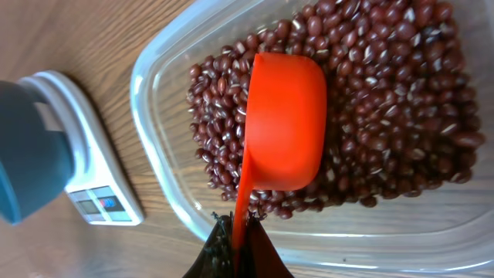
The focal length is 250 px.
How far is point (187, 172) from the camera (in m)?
0.248
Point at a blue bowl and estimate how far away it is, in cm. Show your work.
Position in the image: (36, 161)
Edges: (37, 94), (37, 210)
Apparent size = 210 − 94 = 116 px
Physical size ≈ 12.4 cm
Distance = focal length × physical size / apparent size = 250 × 12.4 / 116 = 26.7 cm
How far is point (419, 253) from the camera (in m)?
0.153
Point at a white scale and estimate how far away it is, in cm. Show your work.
Position in the image: (98, 190)
Edges: (43, 72), (115, 225)
Apparent size = √((115 − 43)² + (225 − 72)²) = 169 px
Physical size ≈ 21.4 cm
Distance = focal length × physical size / apparent size = 250 × 21.4 / 169 = 31.7 cm
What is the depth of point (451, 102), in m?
0.092
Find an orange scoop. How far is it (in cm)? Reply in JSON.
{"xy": [285, 120], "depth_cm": 9.5}
